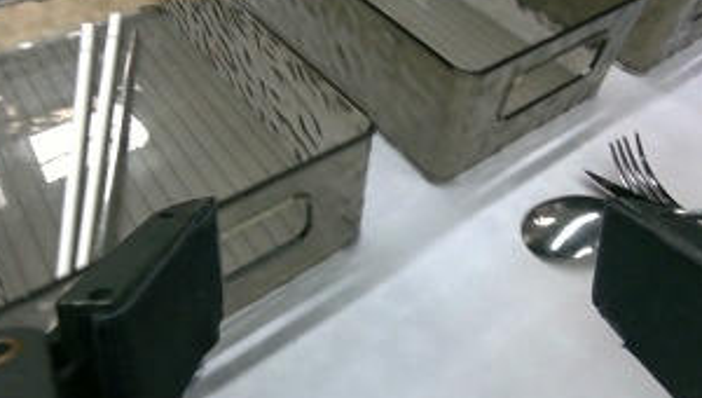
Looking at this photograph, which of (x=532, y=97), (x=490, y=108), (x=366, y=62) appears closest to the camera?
(x=490, y=108)

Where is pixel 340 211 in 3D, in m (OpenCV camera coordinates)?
(-0.004, 0.006, 0.223)

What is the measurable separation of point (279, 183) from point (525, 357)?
0.430 feet

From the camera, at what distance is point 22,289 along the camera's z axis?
23.0 centimetres

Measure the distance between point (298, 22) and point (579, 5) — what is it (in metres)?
0.179

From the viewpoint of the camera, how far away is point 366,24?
25.9 cm

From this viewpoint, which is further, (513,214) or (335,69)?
(335,69)

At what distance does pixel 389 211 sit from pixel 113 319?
0.686 ft

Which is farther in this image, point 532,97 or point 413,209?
point 532,97

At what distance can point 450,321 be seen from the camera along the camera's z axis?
22.8 cm

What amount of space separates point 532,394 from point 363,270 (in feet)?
0.298

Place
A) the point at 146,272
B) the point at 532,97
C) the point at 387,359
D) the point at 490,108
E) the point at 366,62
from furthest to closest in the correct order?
the point at 532,97 → the point at 366,62 → the point at 490,108 → the point at 387,359 → the point at 146,272

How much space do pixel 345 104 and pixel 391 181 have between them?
80 mm

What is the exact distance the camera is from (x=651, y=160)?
11.64 inches

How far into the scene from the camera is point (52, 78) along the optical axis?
32.2 centimetres

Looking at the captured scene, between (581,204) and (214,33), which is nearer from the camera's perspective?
(581,204)

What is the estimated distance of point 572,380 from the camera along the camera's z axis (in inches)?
8.35

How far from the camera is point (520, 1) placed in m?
0.353

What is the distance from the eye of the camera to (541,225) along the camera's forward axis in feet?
0.849

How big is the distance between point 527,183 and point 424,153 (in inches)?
2.45

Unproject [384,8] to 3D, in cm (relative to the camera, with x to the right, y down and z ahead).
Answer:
(2.6, -14.6, 38.6)

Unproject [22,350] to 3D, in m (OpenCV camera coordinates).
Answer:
(-0.040, 0.018, 0.063)

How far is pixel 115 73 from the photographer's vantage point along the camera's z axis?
0.322m
